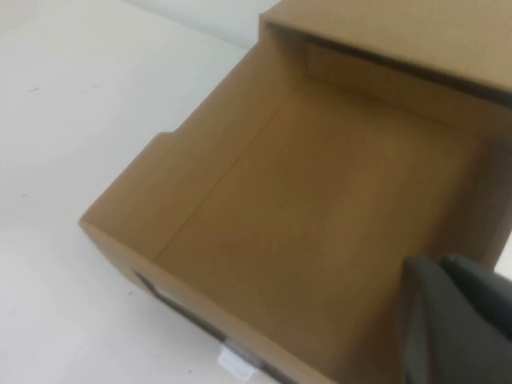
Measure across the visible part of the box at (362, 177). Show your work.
True size ≈ 27.1 cm
Opposite edges: (232, 71), (454, 251)
Size in pixels = √((454 - 232)² + (251 - 71)²) = 286 px
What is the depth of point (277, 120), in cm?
56.1
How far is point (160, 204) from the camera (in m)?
0.451
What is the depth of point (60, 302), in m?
0.562
